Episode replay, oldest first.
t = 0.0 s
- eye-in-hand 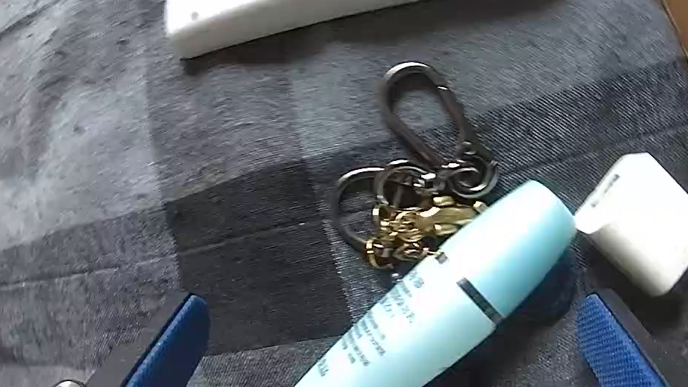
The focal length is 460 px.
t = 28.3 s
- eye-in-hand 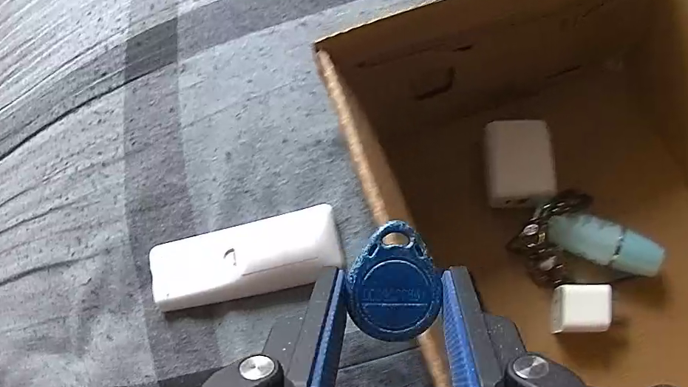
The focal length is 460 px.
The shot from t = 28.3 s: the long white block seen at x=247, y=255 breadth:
4.5 cm
